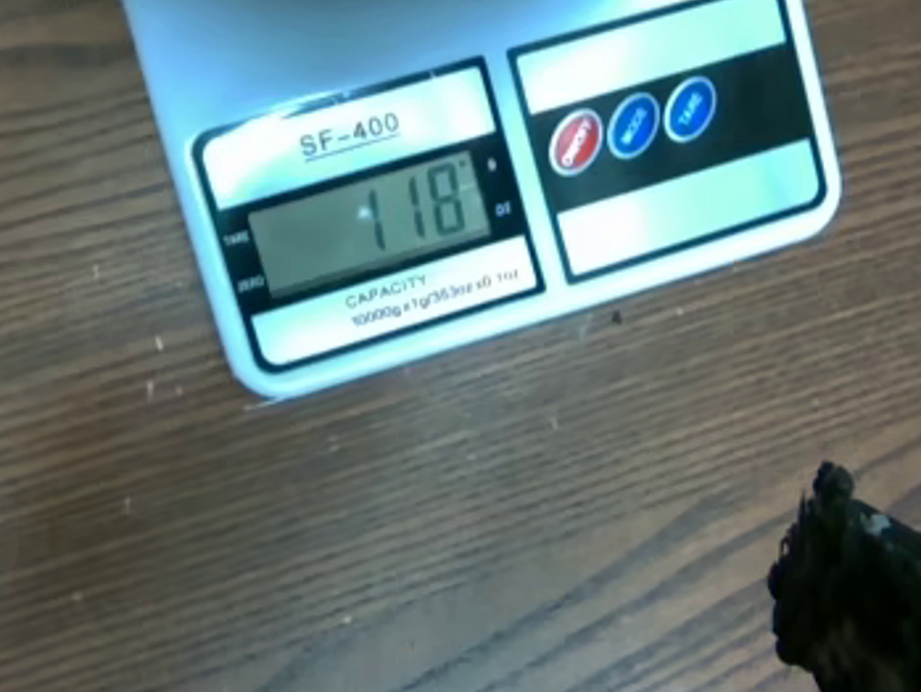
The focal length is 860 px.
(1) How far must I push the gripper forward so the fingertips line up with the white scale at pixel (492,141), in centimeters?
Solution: 11.5 centimeters.
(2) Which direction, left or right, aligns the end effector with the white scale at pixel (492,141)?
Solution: Right.
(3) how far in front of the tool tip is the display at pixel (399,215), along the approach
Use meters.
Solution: 0.106 meters.
